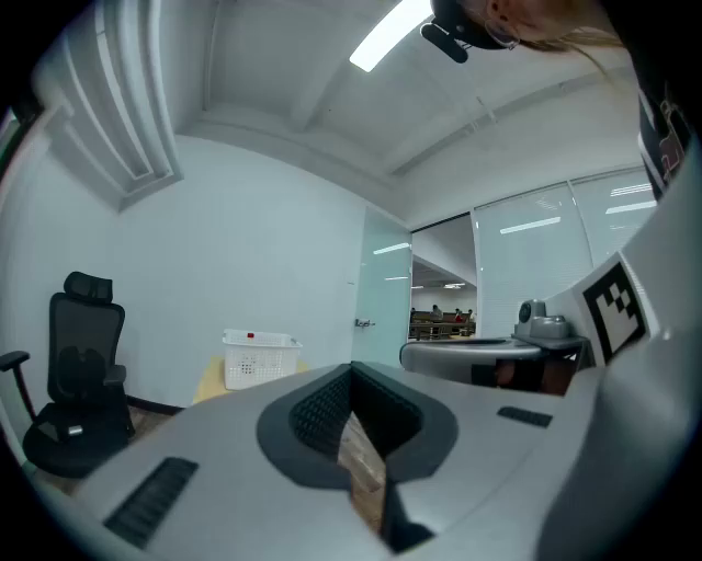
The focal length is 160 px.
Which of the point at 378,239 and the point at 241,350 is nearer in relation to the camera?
the point at 241,350

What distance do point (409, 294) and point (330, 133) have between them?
2580 mm

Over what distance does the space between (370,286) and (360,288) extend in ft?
0.471

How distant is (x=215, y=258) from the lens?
1.098 meters

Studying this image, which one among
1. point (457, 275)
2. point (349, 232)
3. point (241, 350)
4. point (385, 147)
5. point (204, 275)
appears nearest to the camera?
point (241, 350)

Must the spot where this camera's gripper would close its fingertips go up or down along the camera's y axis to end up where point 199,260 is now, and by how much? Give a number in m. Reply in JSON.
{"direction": "up", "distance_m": 0.213}

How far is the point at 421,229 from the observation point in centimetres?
230.7

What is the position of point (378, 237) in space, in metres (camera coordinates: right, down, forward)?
(0.344, -0.553, 2.055)

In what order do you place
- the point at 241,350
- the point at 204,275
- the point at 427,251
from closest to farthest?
the point at 241,350 < the point at 204,275 < the point at 427,251

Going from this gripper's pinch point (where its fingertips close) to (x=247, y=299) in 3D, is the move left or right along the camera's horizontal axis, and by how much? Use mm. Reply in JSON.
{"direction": "left", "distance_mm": 861}

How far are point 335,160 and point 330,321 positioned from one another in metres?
2.088

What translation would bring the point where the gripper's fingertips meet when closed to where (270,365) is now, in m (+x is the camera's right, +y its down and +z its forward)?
(-0.369, 0.325, 0.537)

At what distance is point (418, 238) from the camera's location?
2.832 metres

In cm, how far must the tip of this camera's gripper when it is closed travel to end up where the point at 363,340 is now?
182.8

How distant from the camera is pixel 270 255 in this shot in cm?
135.2

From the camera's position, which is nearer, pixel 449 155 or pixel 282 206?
pixel 282 206

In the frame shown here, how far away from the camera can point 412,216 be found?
240.9 cm

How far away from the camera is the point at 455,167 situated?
1861 millimetres

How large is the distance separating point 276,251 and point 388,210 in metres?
1.851

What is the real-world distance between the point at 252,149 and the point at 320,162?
2.745ft

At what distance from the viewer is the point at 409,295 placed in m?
2.263

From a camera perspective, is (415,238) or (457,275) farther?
(457,275)

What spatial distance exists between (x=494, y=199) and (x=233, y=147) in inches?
110.72

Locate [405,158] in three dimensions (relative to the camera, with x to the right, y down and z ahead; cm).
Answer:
(81.2, -186.5, 212.6)

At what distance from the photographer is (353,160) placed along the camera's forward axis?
2104 millimetres

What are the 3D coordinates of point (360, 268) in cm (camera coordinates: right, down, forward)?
(9.6, -13.2, 187.7)

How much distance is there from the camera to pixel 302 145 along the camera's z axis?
168.2 cm
